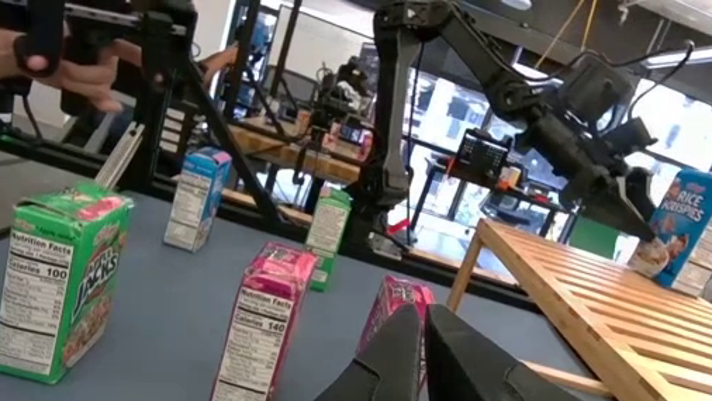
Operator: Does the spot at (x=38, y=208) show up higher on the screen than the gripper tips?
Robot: Yes.
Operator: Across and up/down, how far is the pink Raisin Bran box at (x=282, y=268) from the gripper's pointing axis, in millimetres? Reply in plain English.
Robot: The in-plane displacement from the gripper axis to the pink Raisin Bran box at (x=282, y=268) amounts to 80 millimetres to the left and 60 millimetres down.
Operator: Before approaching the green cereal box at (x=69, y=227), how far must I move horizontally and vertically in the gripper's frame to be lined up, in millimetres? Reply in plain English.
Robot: To center the green cereal box at (x=69, y=227) on the tool axis, the gripper moves 197 millimetres to the left and 23 millimetres down.
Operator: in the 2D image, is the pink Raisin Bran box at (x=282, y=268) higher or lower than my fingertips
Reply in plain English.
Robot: In the 2D image, the pink Raisin Bran box at (x=282, y=268) appears higher than the fingertips.
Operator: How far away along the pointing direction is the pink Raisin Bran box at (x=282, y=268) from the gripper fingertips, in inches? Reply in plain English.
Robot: The remaining forward travel before the fingers are even with the pink Raisin Bran box at (x=282, y=268) is 8 inches.
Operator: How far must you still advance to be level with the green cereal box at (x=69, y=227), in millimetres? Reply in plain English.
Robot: Ignoring sideways offset, the green cereal box at (x=69, y=227) is ahead of the fingertips along the tool axis by 163 millimetres.
